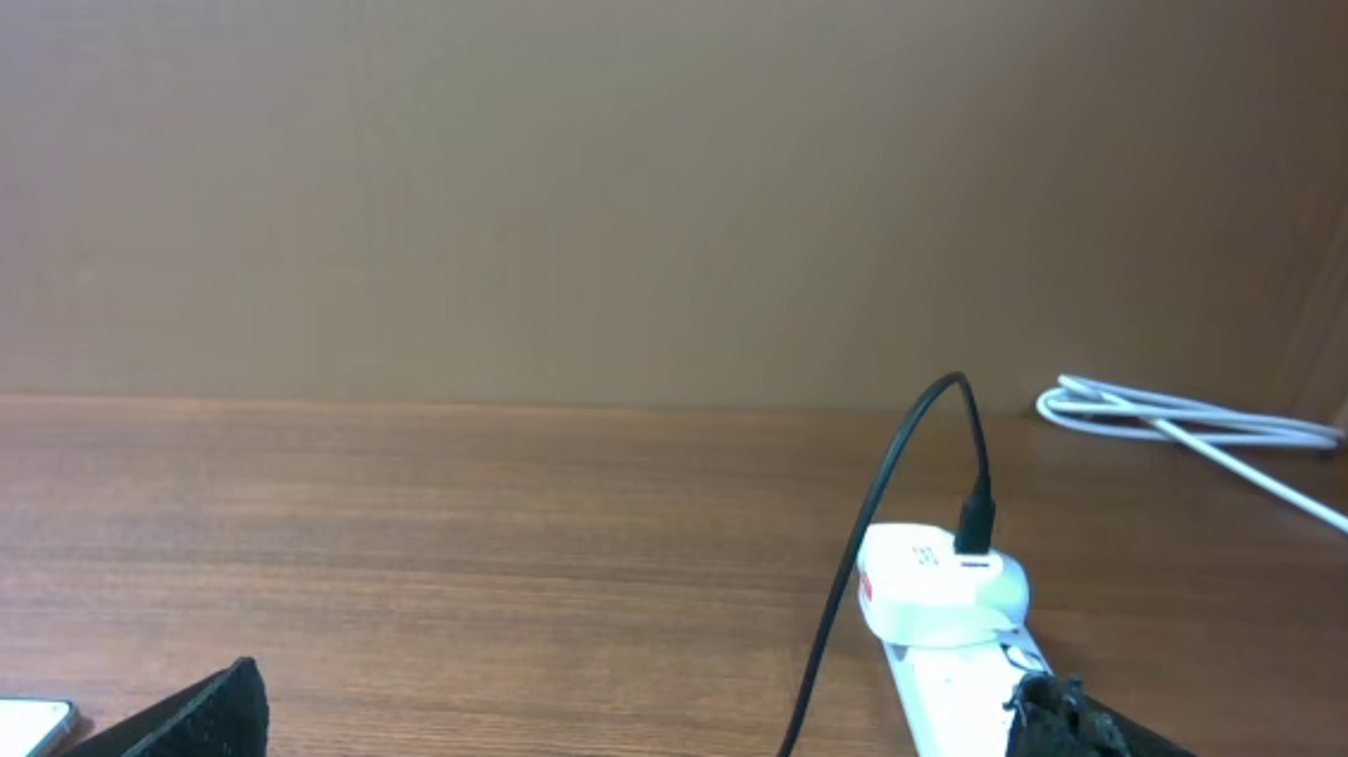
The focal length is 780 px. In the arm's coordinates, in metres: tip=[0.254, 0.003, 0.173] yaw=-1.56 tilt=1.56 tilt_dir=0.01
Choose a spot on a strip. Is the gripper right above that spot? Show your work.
Strip: pixel (963, 710)
Where the gripper would land: below the picture
Offset right in the picture ≈ 0.133 m
Offset up in the picture ≈ 0.165 m
Picture right, in the arm's axes = (cos(yaw), sin(yaw)) = (cos(-1.56), sin(-1.56)) = (0.011, -1.000)
Picture up, in the arm's axes = (-sin(yaw), cos(yaw)) = (1.000, 0.011)
Move = offset right × picture right + offset up × picture up = 0.133 × (0.011, -1.000) + 0.165 × (1.000, 0.011) = (0.166, -0.131) m
New position = tip + move = (0.254, 0.003) + (0.166, -0.131) = (0.420, -0.128) m
Length of the move = √(0.166² + (-0.131)²) = 0.211 m
Lined up (within 0.02 m)? 0.211 ≥ 0.02, so no
